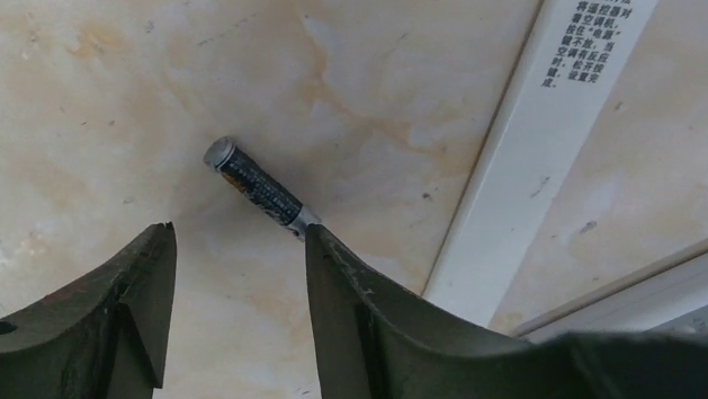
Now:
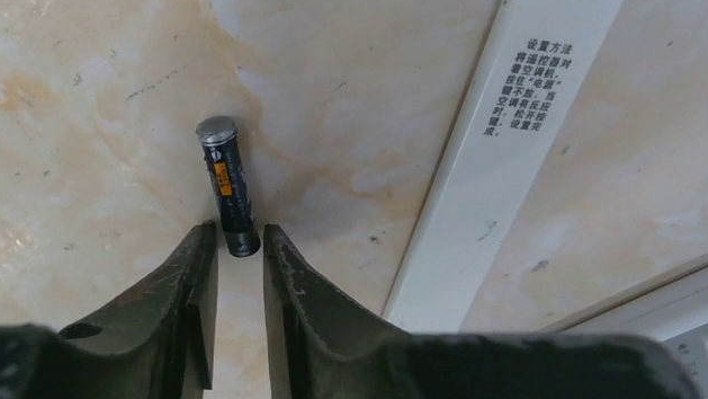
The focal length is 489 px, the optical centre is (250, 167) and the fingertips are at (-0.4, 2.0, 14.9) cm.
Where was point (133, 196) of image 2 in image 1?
[194, 148]
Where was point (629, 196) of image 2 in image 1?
[680, 155]
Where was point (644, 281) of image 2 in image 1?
[691, 245]
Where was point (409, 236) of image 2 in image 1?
[461, 193]
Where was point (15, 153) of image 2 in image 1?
[83, 102]
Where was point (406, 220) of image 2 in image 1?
[459, 176]
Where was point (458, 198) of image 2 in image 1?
[512, 154]
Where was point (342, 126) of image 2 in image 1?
[402, 78]
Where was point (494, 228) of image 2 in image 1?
[547, 184]
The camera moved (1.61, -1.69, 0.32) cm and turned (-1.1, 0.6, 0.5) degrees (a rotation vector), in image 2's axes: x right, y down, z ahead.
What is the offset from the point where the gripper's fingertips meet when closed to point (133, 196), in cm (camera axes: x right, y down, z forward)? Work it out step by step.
Same point in image 1: (194, 148)
Lens distortion: small
With the camera's turn undone = (194, 148) rotated by (1.1, -0.6, -0.5) degrees = (189, 139)
Disparity in y = 139 - 196 = -57 px
Pixels from centre = 139 - 167 = -28 px
Depth = (focal length * move down - pixels from centre * move ahead) / disparity = (489 * (-1.69) - (-28) * 0.32) / (-57) = (-826.41 - (-8.96)) / (-57) = -817.45 / (-57) = 14.3 cm
Right of the camera = (x - centre x) * depth / focal length = (133 - 250) * 14.3 / 489 = -3.4 cm
Down from the camera = (y - centre y) * depth / focal length = (196 - 167) * 14.3 / 489 = 0.8 cm
From the fingertips = (right, down, depth) - fingertips = (-3.4, 0.8, 14.3) - (-0.4, 2.0, 14.9) = (-3.0, -1.2, -0.6) cm
If I closed now, would that point be between the fingertips? maybe
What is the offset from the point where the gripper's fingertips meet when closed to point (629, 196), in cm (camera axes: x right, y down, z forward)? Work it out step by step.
Same point in image 1: (680, 155)
Lens distortion: small
With the camera's turn undone = (680, 155) rotated by (1.1, -0.6, -0.5) degrees = (671, 142)
Disparity in y = 142 - 196 = -54 px
Pixels from centre = 142 - 167 = -25 px
Depth = (focal length * move down - pixels from centre * move ahead) / disparity = (489 * (-1.69) - (-25) * 0.32) / (-54) = (-826.41 - (-8)) / (-54) = -818.41 / (-54) = 15.2 cm
Right of the camera ≈ 12.0 cm
Down from the camera ≈ 0.9 cm
From the fingertips = (right, down, depth) - fingertips = (12.0, 0.9, 15.2) - (-0.4, 2.0, 14.9) = (12.4, -1.1, 0.3) cm
If I closed now, would that point be between the fingertips? no
